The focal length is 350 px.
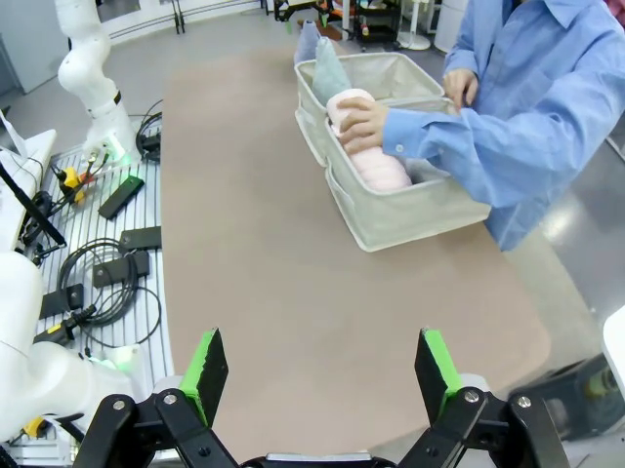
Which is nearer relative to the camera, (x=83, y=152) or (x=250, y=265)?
(x=250, y=265)

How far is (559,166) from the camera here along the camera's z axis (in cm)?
41.0

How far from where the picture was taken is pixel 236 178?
717 millimetres

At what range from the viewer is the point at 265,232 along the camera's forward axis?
0.636 metres

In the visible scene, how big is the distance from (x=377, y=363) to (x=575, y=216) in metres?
2.043

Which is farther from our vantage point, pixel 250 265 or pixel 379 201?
pixel 250 265

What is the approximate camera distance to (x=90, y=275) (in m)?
0.754

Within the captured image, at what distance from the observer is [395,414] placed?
1.479 ft

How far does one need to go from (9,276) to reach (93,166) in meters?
0.749

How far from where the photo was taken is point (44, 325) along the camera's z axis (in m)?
0.668

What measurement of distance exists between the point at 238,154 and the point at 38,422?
0.754 m

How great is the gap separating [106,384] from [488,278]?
683mm

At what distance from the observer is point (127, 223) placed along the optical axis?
846 mm

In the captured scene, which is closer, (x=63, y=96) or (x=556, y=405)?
(x=556, y=405)

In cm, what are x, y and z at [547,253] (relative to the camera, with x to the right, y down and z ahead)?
(126.9, 6.2, 164.0)

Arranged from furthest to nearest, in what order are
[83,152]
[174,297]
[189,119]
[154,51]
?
[154,51] > [83,152] > [189,119] > [174,297]

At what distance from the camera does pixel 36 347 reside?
385 mm

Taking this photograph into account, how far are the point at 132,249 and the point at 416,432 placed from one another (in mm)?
722

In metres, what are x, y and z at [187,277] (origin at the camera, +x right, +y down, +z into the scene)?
(-0.218, 0.060, 0.584)

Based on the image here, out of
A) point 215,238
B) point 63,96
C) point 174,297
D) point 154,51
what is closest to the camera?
point 174,297

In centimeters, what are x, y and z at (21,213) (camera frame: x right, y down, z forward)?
(-84.9, -8.6, 78.2)

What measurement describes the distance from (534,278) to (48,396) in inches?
75.30

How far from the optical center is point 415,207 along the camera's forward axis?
1.769 feet
